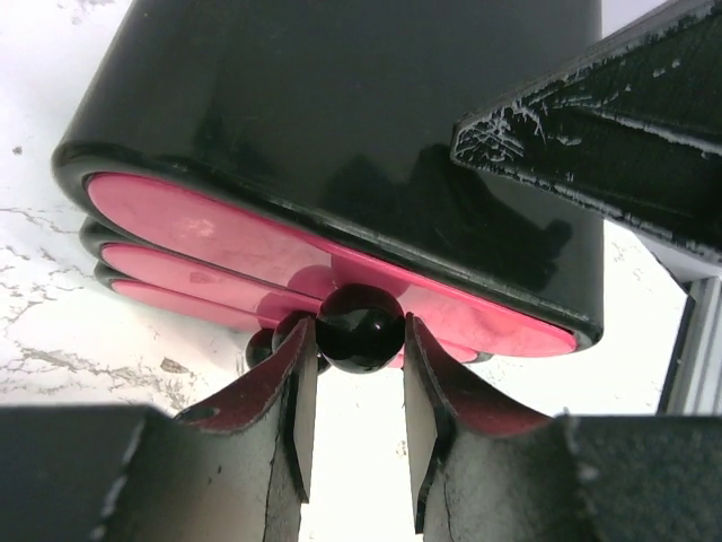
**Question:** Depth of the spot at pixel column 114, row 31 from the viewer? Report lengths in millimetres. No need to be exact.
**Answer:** 288 mm

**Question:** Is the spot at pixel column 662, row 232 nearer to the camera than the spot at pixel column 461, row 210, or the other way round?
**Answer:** The spot at pixel column 662, row 232

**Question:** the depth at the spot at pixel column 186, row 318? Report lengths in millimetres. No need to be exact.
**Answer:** 267 mm

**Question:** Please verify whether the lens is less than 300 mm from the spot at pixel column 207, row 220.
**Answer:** Yes

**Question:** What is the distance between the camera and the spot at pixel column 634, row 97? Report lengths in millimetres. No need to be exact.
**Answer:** 108 mm

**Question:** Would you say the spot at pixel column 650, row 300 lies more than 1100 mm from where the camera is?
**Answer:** No

